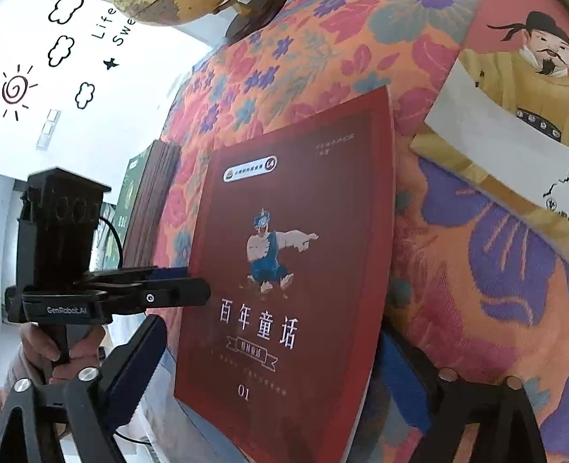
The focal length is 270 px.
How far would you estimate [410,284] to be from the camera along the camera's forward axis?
0.324 feet

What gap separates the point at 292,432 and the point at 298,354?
44mm

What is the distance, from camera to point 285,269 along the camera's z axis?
0.138 metres

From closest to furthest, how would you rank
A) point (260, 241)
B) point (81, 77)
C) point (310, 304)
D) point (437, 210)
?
point (437, 210)
point (310, 304)
point (260, 241)
point (81, 77)

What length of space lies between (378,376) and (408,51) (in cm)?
17.4

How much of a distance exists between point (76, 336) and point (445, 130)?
0.273 metres

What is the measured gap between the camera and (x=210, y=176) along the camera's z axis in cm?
21.9

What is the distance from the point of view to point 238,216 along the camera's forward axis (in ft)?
0.580

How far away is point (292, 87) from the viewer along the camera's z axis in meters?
0.189

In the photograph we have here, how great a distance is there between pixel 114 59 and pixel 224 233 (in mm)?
1763

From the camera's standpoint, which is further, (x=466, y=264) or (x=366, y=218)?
(x=366, y=218)

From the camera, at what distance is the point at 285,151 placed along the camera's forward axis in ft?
0.523

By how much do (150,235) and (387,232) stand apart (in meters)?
0.317

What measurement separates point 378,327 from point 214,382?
0.127 m

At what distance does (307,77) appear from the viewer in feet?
0.586

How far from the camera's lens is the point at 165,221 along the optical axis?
0.309 m

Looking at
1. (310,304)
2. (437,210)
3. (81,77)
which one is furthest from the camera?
(81,77)

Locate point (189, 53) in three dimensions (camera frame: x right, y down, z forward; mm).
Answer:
(-623, -1236, 1439)

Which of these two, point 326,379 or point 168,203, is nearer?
point 326,379

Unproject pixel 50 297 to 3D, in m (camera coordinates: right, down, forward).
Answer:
(-0.137, 0.038, 0.107)

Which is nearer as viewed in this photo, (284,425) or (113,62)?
(284,425)

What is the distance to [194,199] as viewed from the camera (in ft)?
0.855

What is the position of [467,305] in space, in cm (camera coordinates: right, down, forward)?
(6.9, 2.6, 8.0)
